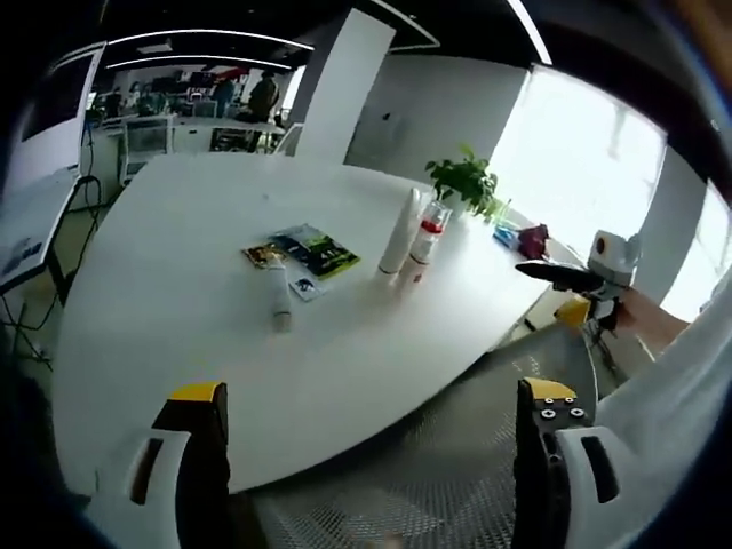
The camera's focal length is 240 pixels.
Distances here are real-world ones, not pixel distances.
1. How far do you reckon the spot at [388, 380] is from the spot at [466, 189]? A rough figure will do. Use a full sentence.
Measured in 3D, the distance from the spot at [388, 380] to the spot at [466, 189] is 0.99 m.
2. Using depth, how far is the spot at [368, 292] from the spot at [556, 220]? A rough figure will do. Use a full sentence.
The direct distance between the spot at [368, 292] and the spot at [556, 220] works out to 2.40 m.
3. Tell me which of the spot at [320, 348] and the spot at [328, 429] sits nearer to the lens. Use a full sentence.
Checking the spot at [320, 348] against the spot at [328, 429], the one with less depth is the spot at [328, 429].
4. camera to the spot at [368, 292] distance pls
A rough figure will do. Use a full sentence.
Looking through the camera, the spot at [368, 292] is about 0.41 m away.
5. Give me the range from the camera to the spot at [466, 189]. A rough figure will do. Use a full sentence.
The image puts the spot at [466, 189] at a depth of 1.01 m.
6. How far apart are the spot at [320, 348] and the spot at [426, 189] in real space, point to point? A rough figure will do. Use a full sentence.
As the crow flies, the spot at [320, 348] to the spot at [426, 189] is 1.49 m.
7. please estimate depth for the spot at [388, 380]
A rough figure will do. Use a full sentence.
From the look of it, the spot at [388, 380] is 0.28 m from the camera.
